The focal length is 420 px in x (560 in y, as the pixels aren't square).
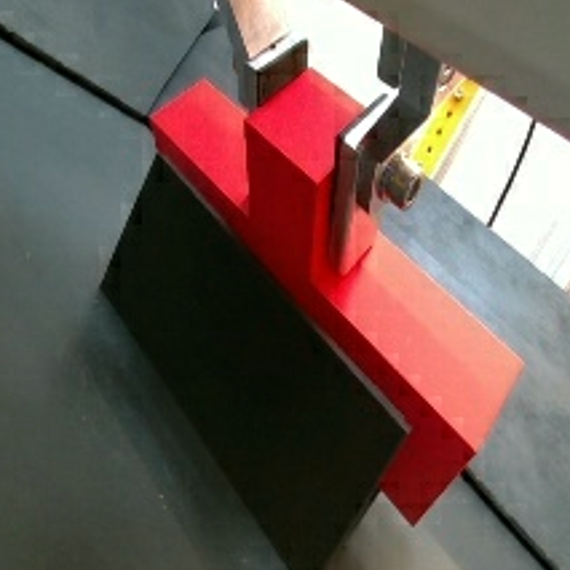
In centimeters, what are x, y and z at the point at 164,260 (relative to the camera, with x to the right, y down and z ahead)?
(-4.5, -0.7, 15.7)

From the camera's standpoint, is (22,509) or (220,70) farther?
(220,70)

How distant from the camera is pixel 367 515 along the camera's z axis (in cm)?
18.3

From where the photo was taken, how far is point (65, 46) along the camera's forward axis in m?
0.393

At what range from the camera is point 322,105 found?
0.131 m

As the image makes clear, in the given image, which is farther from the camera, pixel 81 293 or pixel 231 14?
pixel 81 293

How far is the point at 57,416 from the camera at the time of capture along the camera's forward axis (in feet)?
0.364

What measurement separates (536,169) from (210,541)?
569mm

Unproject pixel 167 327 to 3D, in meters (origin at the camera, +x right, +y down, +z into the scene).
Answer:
(-0.043, 0.012, 0.155)

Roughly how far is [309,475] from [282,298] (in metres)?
0.042

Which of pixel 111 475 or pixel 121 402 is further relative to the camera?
pixel 121 402

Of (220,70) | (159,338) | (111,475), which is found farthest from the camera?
(220,70)

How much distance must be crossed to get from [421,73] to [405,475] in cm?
9.5

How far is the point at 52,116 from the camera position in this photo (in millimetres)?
290

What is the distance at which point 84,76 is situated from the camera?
412 millimetres

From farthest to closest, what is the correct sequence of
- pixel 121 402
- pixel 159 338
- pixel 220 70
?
pixel 220 70, pixel 159 338, pixel 121 402

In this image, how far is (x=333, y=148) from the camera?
0.122 meters

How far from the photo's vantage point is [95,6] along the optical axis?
0.422 meters

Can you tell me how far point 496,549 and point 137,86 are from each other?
470 millimetres

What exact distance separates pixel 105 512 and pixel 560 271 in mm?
513

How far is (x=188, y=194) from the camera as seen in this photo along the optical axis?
0.154 metres

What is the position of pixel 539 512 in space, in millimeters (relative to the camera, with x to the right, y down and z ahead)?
(187, 125, 304)

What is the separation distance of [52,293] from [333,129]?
0.349 feet
